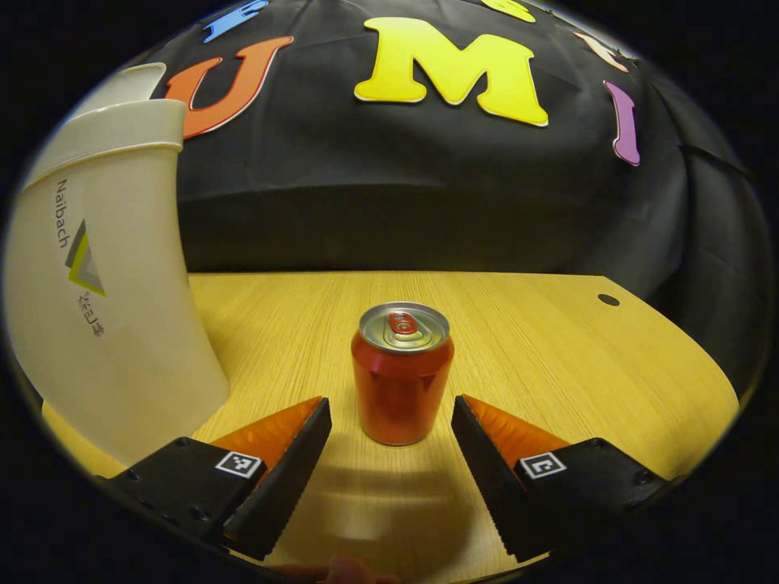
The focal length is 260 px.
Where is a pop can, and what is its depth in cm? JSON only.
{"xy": [402, 347], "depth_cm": 13.0}
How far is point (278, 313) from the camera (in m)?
0.339
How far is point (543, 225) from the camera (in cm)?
43.5
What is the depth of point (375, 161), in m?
0.346
